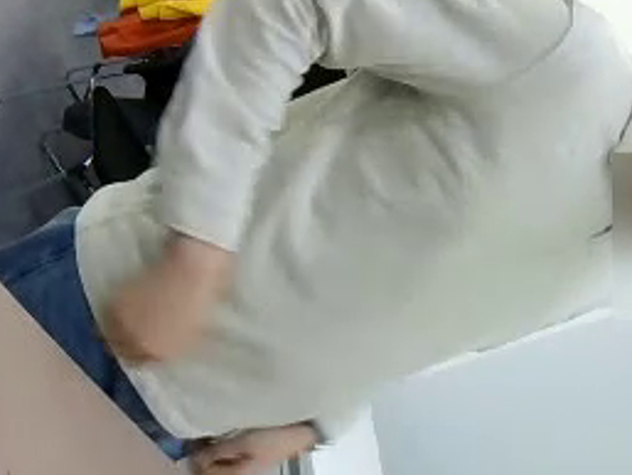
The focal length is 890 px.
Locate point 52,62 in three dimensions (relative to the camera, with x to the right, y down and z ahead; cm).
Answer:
(-89.2, -60.7, 292.1)

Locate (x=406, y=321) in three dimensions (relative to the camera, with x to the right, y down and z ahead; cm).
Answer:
(9.4, 8.5, 91.2)

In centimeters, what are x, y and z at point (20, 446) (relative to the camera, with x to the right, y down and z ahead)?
(-23.6, 16.1, 66.9)

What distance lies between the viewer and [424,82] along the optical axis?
832 millimetres

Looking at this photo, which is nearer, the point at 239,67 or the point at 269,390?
the point at 239,67

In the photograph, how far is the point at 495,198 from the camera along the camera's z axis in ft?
2.786

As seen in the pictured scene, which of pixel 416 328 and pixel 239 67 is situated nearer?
pixel 239 67

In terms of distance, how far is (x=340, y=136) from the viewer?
2.887 ft

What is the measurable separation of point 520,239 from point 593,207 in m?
0.084

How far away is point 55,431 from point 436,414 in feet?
7.167

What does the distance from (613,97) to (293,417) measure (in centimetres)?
50.1

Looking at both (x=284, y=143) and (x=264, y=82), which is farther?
(x=284, y=143)

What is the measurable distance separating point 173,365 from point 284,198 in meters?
0.224

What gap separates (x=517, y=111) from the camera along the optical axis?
0.833 m

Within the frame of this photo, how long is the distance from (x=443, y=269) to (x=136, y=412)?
1.269 ft

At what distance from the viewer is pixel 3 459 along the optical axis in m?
0.637

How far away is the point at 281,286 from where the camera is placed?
2.939 feet

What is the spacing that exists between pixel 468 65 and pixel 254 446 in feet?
1.722

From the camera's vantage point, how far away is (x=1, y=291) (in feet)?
2.376

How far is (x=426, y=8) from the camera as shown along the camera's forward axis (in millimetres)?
803

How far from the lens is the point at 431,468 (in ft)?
9.646
